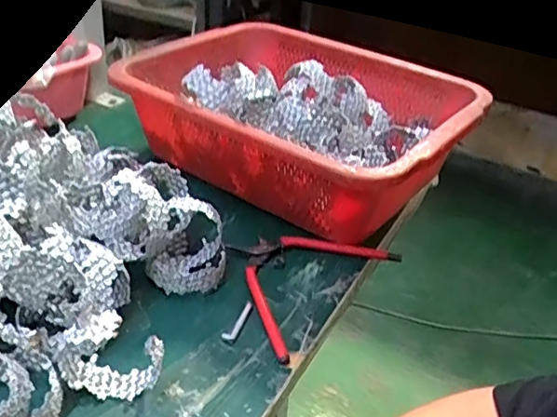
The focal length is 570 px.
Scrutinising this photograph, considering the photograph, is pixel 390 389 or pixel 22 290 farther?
pixel 390 389

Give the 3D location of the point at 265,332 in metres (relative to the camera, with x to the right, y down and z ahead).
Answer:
(-0.009, 0.092, 0.424)

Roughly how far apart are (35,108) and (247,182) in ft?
0.622

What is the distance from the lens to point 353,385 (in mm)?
1269

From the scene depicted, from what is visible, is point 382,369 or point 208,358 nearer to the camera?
point 208,358

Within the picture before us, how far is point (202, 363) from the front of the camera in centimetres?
40.0

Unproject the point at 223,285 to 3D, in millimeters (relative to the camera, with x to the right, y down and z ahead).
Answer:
(-45, 62, 463)

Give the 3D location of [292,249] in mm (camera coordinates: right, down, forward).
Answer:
(13, 36, 500)

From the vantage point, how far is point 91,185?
452mm

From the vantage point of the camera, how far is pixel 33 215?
384 millimetres

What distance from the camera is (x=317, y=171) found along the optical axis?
448mm

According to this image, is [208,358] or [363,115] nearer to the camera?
[208,358]

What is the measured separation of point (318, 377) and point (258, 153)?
889 mm

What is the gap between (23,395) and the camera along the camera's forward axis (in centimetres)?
33.5

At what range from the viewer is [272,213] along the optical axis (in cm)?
54.3

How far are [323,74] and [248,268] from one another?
0.206 meters

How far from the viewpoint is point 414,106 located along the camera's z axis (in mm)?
608

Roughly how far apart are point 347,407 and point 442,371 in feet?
0.900

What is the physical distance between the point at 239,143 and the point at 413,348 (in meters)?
0.962

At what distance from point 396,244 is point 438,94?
1.016 m

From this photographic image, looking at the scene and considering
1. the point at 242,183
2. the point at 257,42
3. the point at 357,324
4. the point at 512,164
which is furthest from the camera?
the point at 512,164

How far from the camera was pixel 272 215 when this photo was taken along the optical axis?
1.781 feet

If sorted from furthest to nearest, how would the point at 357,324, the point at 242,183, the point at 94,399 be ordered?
1. the point at 357,324
2. the point at 242,183
3. the point at 94,399
